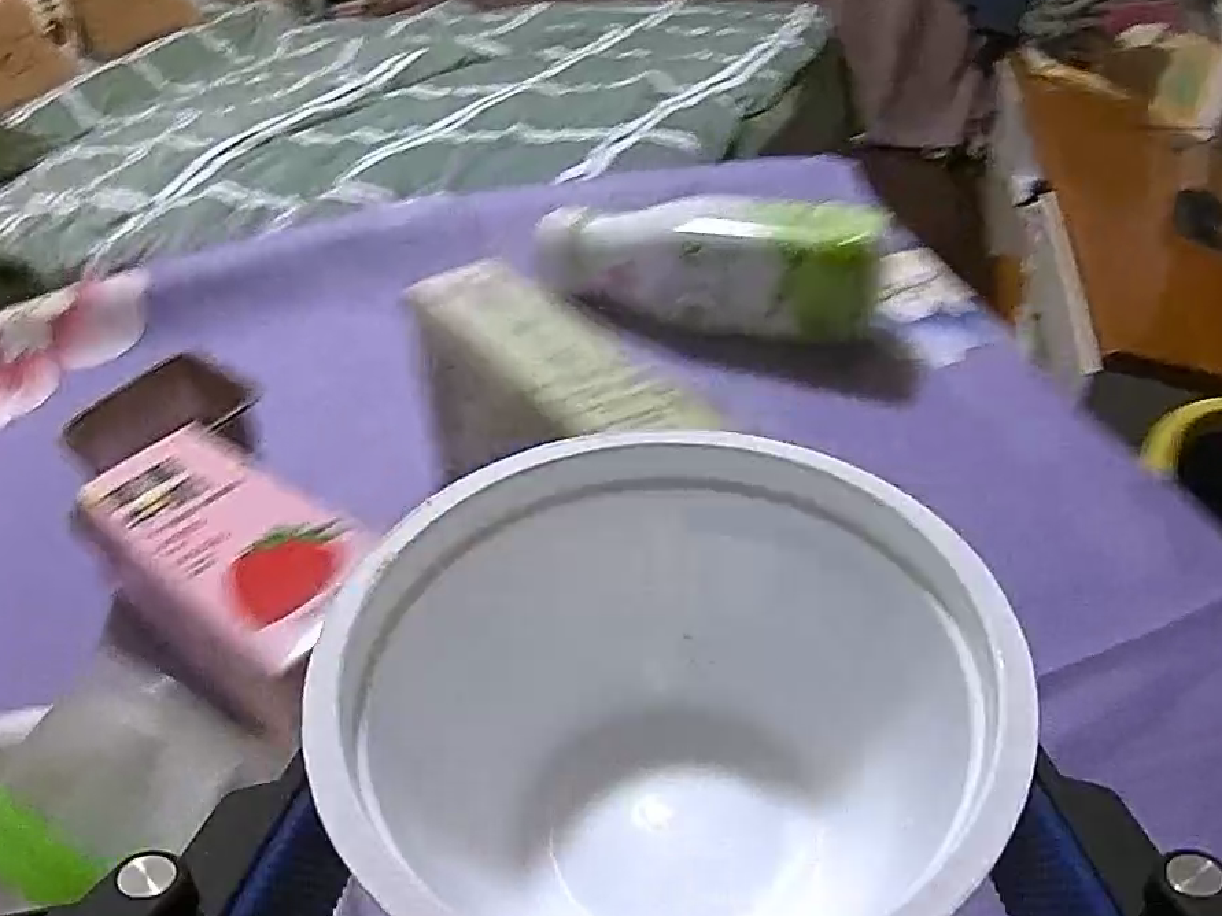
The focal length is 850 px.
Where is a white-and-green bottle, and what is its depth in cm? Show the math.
Pixel: (722, 265)
Opposite edges: (709, 337), (713, 198)
Size in pixels = sqrt((713 - 709)**2 + (337 - 198)**2) = 139 px
Physical size ~ 5.8 cm
Depth = focal length * physical size / size in pixels = 850 * 5.8 / 139 = 35.5 cm
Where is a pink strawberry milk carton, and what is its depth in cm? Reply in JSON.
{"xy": [214, 546], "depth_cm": 20.1}
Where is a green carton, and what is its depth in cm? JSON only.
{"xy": [543, 368], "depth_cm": 20.7}
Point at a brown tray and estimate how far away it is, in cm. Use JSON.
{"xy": [159, 409], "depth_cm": 29.9}
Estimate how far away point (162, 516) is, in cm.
21.0
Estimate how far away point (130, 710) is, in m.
0.150
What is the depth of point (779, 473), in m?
0.119
